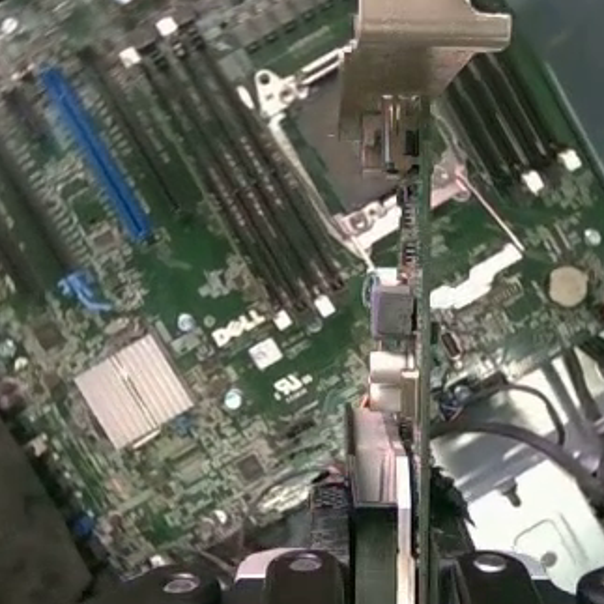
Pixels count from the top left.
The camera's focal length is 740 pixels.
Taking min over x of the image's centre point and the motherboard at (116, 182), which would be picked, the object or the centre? the object
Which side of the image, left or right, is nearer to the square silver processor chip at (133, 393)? left
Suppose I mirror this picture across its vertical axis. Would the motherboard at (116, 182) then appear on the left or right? right
